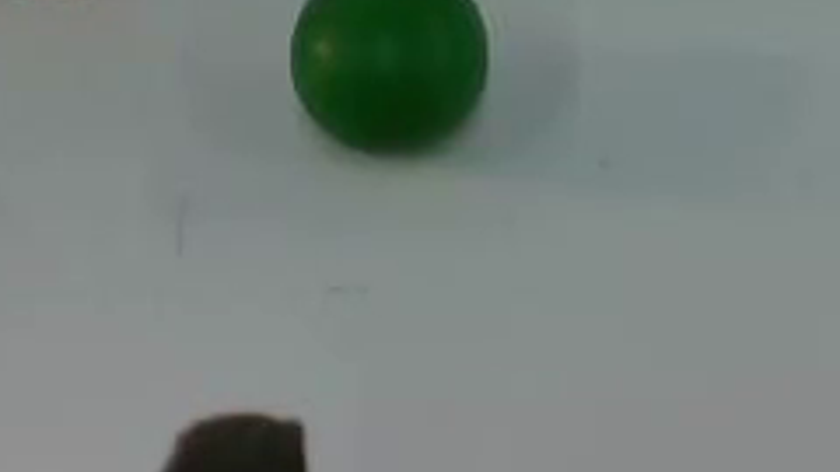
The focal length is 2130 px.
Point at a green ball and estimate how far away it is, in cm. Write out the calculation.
Location: (390, 54)
Edges: (292, 55), (488, 55)
Span in pixels = 488 - 292 = 196 px
Actual span ≈ 4.3 cm
Distance from the camera = focal length · actual span / span in pixels = 2130 · 4.3 / 196 = 46.7 cm
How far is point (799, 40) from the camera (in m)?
0.492
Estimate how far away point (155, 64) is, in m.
0.498
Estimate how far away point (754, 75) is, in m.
0.486
